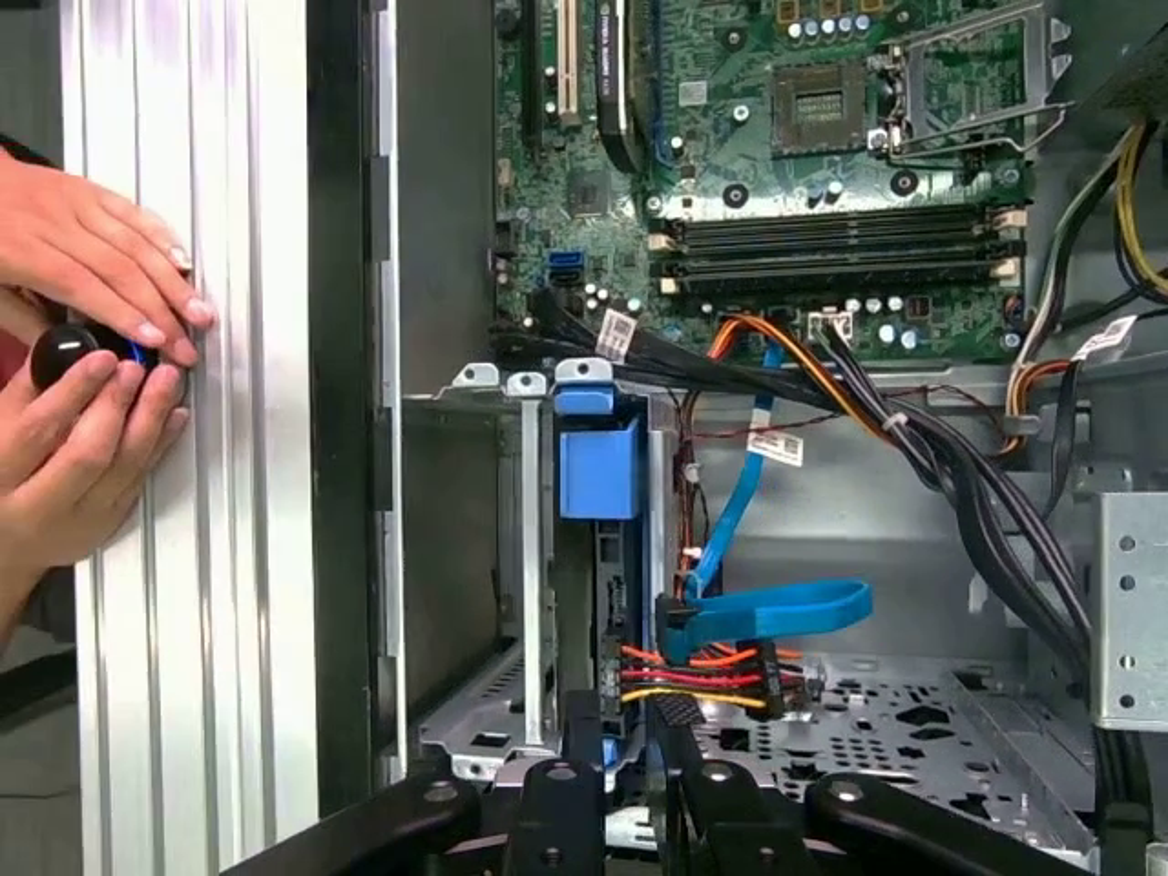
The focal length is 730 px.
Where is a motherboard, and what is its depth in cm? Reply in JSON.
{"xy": [800, 163], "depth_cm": 33.8}
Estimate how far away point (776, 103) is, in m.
0.34
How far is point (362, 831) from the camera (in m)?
0.10
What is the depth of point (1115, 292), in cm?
31.7
